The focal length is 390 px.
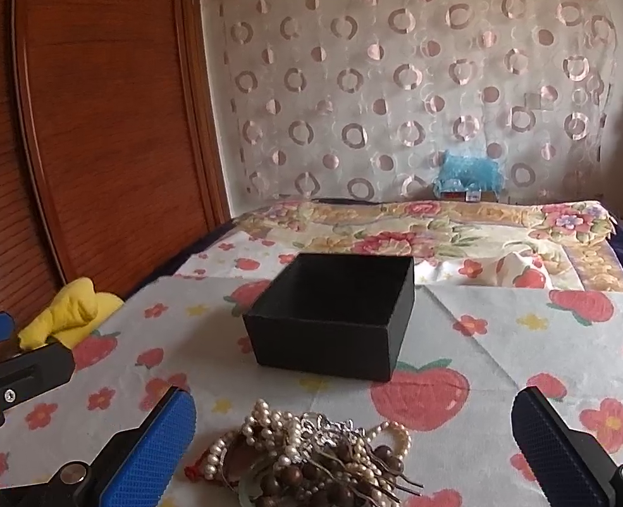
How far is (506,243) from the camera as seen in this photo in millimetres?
1121

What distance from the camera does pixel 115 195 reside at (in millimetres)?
1047

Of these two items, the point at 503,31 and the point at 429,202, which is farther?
the point at 503,31

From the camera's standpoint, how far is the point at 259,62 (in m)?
2.110

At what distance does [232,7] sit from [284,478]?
248.6 cm

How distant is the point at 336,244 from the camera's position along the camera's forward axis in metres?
1.309

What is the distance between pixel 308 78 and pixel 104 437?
2133mm

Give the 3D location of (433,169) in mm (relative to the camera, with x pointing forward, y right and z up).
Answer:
(2075, 673, 480)

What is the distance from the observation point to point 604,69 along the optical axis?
1457 millimetres

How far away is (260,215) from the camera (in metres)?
1.508

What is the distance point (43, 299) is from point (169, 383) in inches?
29.11

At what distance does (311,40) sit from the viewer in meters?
1.973

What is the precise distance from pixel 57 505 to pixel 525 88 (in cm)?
221.9

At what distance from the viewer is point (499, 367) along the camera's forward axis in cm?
29.0

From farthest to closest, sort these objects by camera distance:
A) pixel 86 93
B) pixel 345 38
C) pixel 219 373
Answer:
pixel 345 38 → pixel 86 93 → pixel 219 373

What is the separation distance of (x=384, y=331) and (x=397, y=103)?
1.954 m

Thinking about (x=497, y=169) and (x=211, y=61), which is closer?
(x=497, y=169)

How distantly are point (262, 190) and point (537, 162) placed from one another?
1646 millimetres

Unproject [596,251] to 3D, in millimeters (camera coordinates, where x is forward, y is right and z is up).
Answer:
(975, 879, 23)

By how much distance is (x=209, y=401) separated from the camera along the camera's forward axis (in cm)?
31.2

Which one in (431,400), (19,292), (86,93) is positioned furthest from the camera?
(86,93)

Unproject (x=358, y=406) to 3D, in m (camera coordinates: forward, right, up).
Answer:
(0.284, 0.035, -0.118)

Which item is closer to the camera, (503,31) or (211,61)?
(503,31)
